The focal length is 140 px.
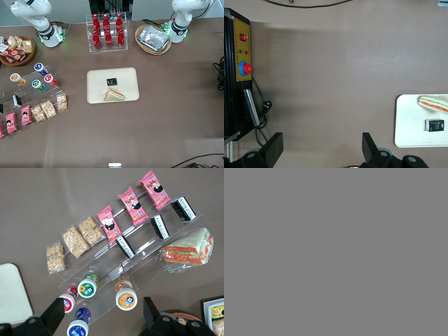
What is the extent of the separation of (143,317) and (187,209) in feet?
1.545

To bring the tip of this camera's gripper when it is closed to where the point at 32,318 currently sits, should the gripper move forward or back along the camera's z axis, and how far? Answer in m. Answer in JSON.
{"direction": "back", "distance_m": 0.058}

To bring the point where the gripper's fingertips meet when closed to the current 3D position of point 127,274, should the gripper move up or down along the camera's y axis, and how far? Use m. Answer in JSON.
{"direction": "down", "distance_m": 0.039}

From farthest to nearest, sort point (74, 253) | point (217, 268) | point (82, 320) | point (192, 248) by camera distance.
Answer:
point (217, 268)
point (74, 253)
point (82, 320)
point (192, 248)

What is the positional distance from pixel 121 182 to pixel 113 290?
43.9 cm

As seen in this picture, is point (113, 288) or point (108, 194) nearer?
point (108, 194)

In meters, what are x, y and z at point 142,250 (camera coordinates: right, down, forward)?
(0.117, -0.009, 0.552)

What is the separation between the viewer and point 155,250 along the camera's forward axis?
552 millimetres

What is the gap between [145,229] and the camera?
54.0 cm

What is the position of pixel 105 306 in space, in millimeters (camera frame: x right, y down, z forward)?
(-37, 237, 592)

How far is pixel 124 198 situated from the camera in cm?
46.4

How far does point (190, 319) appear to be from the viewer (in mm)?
536

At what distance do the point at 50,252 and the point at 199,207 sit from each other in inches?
24.08

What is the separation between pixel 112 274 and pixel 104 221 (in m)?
0.226

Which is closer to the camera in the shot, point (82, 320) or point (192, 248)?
point (192, 248)

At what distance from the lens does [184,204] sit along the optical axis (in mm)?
386

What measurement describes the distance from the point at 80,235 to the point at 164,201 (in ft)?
1.071

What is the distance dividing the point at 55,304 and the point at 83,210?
18.32 inches

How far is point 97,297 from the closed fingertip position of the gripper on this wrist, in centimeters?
45.8

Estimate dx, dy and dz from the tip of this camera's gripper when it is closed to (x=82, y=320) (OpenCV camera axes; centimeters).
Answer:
(-7.4, 13.5, 21.4)

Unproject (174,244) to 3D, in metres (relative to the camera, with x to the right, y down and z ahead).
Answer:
(0.167, -0.022, 0.368)

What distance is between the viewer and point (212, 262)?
55.8 centimetres

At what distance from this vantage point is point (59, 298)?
0.132m

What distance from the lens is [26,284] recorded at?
0.578 metres

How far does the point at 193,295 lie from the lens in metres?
0.580

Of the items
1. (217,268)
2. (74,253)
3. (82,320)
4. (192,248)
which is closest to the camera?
(192,248)

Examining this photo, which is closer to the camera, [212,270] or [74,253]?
[74,253]
